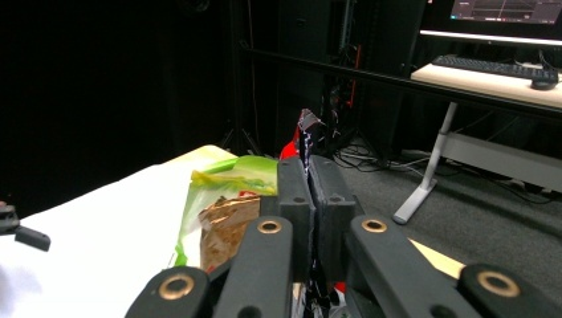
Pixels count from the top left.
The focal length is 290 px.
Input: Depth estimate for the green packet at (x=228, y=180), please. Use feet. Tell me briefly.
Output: 1.0 feet or so.
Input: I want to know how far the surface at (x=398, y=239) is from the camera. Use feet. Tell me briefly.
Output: Maybe 0.2 feet.
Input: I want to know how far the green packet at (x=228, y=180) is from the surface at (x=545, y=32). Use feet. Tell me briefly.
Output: ~5.0 feet
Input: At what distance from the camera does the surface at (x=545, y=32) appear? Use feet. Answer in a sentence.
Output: It's 3.8 feet away.
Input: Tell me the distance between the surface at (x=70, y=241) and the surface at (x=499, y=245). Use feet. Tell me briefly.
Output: Just about 5.4 feet.
